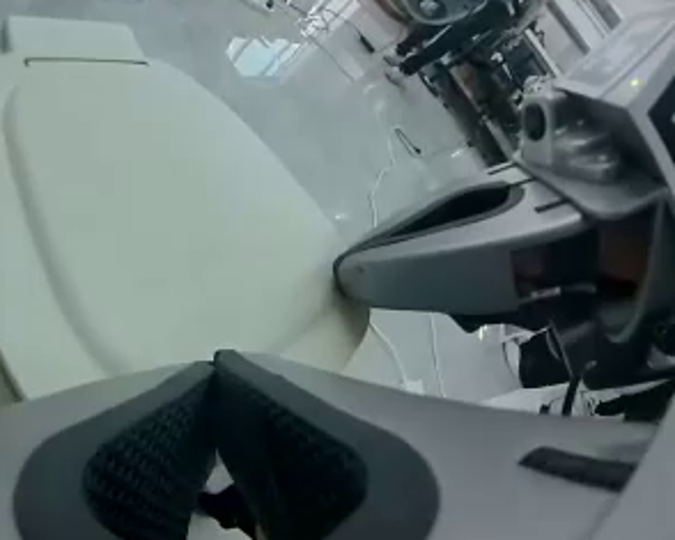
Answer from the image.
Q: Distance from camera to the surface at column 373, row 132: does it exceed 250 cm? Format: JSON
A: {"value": false}
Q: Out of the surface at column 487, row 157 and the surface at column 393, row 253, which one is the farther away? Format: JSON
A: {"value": "surface at column 487, row 157"}
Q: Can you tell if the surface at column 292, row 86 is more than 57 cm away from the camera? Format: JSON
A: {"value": true}
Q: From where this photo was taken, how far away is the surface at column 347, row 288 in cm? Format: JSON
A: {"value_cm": 15.9}
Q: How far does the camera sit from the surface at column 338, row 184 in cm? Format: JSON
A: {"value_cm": 109.5}
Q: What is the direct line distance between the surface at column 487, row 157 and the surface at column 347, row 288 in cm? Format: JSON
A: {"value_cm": 349.2}
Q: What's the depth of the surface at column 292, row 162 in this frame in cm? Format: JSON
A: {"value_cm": 95.7}
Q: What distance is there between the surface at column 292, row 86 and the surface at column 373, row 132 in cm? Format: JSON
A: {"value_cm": 46.4}
